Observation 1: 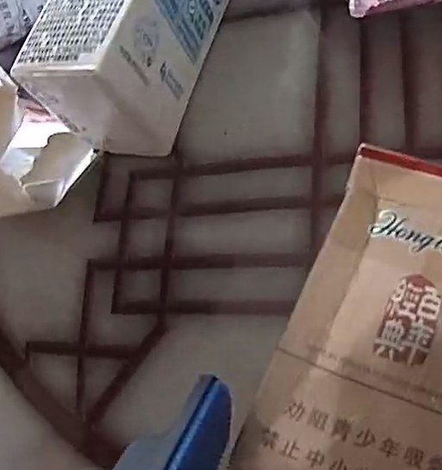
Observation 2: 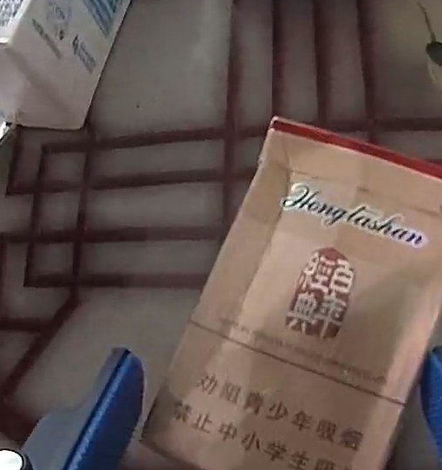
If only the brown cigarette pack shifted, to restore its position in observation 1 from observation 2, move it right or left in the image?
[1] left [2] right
[2] right
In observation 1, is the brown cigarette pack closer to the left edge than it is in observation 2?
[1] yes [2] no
[2] no
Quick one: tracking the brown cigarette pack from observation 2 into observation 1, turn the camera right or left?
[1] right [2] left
[1] right
